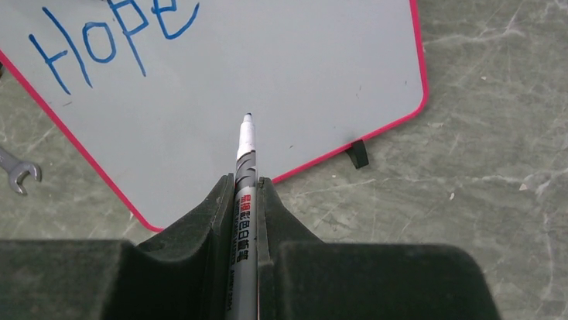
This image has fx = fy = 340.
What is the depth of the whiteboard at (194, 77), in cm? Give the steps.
True size ≈ 36.2 cm
Endpoints: (46, 111), (418, 27)
Apparent size = √((418 - 46)² + (111 - 27)²) = 381 px
Distance = focal length × true size / apparent size = 340 × 36.2 / 381 = 32.3 cm
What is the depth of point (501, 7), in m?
0.428
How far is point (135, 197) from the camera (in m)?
0.357
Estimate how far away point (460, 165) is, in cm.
37.6
